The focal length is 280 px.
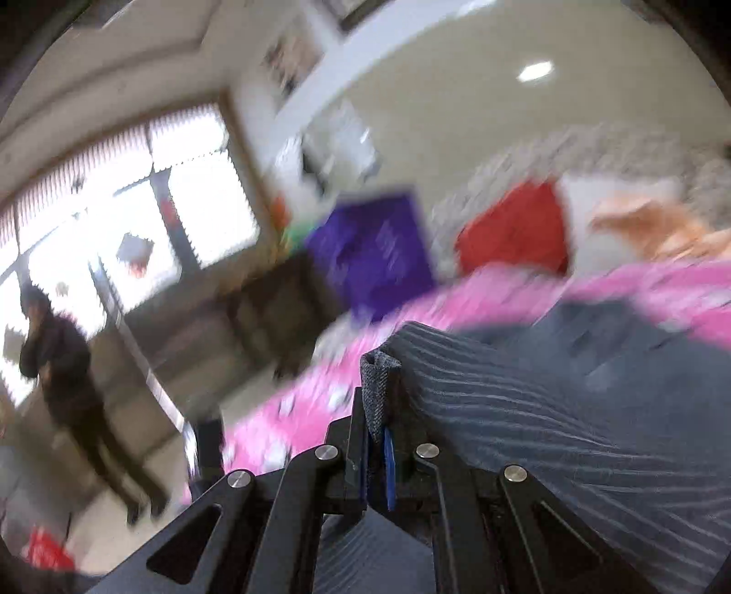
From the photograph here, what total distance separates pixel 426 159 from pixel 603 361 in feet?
4.180

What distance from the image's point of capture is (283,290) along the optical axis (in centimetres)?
198.1

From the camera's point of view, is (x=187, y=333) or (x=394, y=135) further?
(x=187, y=333)

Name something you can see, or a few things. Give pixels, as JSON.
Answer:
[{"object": "jacket", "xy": [571, 411]}]

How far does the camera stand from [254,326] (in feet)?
6.420

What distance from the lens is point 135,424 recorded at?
155.9 cm

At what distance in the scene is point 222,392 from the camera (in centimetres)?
205.1

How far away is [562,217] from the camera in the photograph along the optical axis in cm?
61.1

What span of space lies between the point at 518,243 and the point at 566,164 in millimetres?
338

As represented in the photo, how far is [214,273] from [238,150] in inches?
49.22

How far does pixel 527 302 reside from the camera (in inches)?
17.06

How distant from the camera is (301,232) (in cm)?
198.7

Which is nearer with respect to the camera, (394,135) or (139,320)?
(394,135)

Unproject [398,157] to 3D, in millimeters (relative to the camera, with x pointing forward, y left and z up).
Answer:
(1297, -159, 852)

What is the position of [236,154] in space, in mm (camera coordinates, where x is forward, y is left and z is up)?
(2135, 1255, 1587)

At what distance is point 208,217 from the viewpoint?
204.1cm

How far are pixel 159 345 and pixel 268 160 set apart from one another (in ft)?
5.894

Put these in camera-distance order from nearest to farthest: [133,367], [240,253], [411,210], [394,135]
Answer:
[411,210] < [394,135] < [133,367] < [240,253]
